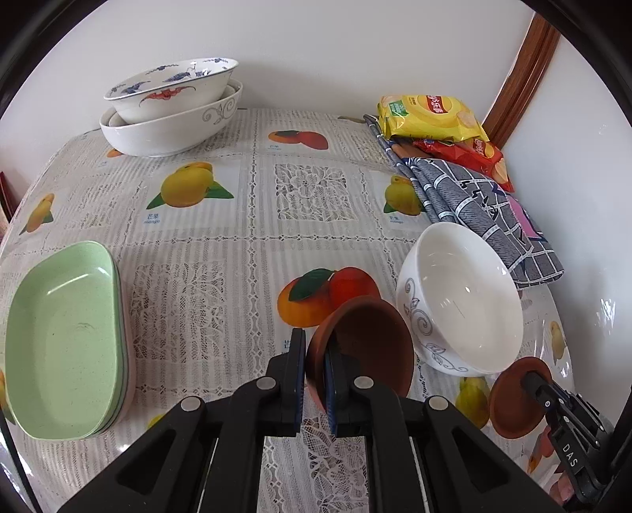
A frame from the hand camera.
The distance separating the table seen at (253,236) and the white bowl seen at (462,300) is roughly 203 millimeters.
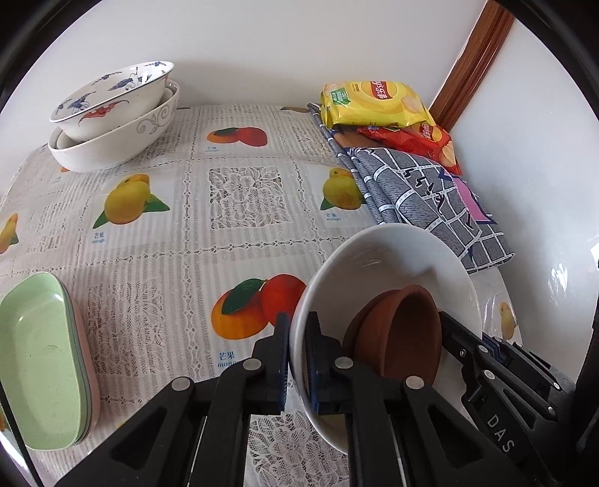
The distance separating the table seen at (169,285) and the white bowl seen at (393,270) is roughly 168 millimeters.
